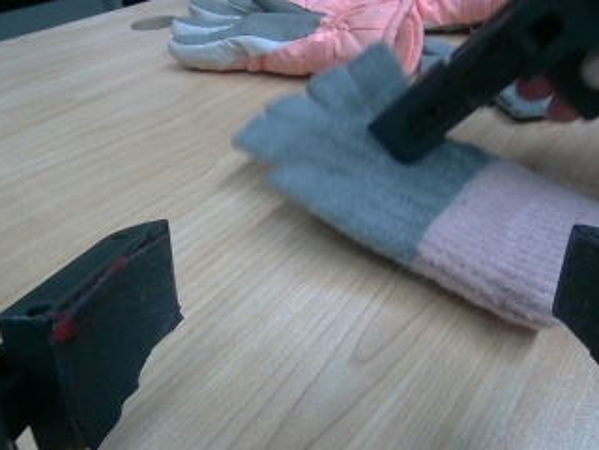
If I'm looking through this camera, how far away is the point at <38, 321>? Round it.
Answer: 6 centimetres.
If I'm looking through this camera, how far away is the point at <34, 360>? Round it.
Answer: 6 centimetres.
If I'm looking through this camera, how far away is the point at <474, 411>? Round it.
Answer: 12 centimetres.
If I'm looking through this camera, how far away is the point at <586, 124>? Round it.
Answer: 23 centimetres.
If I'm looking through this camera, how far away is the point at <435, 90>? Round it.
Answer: 15 centimetres.
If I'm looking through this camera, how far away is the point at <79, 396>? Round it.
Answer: 7 centimetres.
